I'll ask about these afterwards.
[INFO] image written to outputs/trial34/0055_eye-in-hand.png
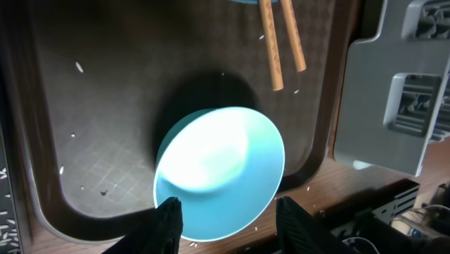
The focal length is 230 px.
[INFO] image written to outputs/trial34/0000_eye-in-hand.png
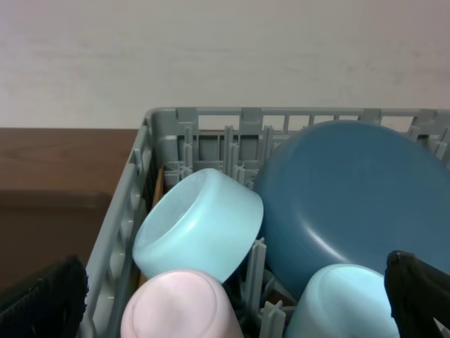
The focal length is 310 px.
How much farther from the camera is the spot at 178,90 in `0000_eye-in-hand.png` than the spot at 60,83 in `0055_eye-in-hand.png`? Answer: 42.9 centimeters
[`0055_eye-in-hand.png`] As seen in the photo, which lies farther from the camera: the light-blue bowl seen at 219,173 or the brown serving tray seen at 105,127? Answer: the light-blue bowl
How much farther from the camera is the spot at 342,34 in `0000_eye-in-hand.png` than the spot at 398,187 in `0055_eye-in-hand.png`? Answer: 8.6 centimeters
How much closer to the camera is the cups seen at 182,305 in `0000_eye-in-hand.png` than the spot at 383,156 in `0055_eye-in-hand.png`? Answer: 11.1 centimeters
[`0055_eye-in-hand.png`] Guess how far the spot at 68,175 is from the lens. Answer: 17.5 centimeters
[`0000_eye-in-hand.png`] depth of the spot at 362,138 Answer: 27.8 centimeters
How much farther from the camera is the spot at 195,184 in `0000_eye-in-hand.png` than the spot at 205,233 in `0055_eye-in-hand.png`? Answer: 5.3 centimeters
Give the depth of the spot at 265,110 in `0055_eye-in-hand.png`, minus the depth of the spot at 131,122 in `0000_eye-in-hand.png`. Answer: -36.5 centimeters
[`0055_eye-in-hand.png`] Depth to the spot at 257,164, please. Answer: 23.1 centimeters
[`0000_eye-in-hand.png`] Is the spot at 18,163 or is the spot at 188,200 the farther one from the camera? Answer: the spot at 18,163
